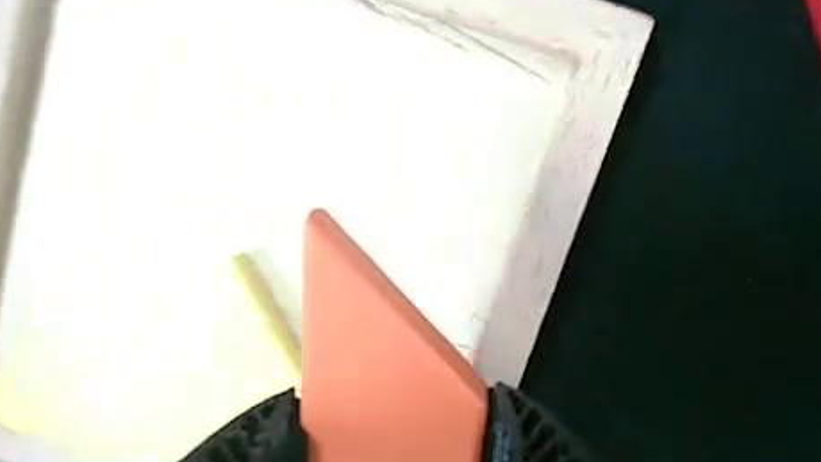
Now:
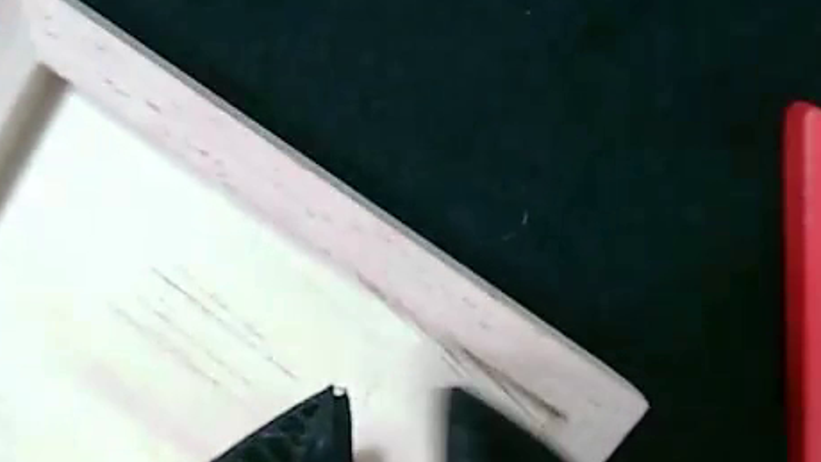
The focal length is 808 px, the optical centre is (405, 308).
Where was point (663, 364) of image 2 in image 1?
out of view
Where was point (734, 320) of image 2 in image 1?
out of view
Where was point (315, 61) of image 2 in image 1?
out of view
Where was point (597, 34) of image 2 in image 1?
out of view
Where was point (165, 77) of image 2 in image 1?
out of view
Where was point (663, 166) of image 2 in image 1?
out of view
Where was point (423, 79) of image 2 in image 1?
out of view
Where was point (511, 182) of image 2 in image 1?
out of view
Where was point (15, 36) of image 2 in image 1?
out of view
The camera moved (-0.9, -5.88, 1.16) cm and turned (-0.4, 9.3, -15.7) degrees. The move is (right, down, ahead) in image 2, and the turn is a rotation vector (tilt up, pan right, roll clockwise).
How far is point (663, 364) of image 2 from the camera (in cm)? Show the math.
In image 1: out of view, so can't triangulate
Depth ≈ 14.5 cm
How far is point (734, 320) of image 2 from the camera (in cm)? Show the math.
In image 1: out of view, so can't triangulate
Depth ≈ 14.3 cm
